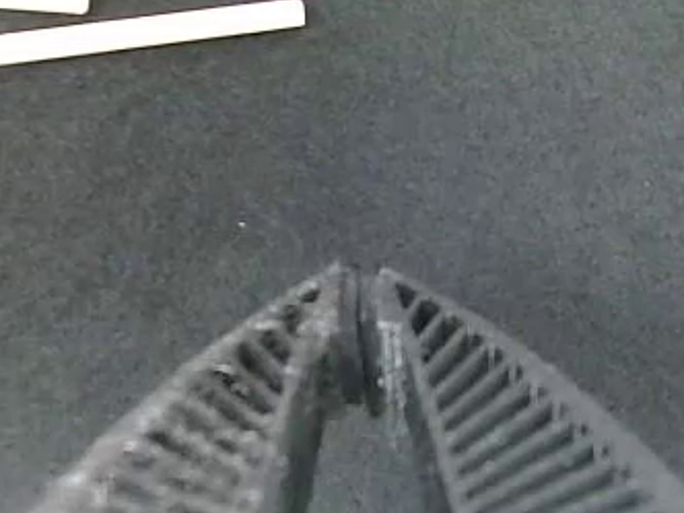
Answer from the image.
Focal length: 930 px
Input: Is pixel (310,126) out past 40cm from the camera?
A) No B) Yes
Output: A
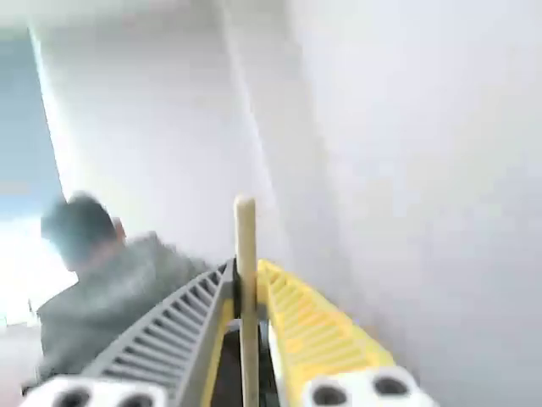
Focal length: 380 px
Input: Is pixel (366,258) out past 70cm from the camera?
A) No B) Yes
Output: B
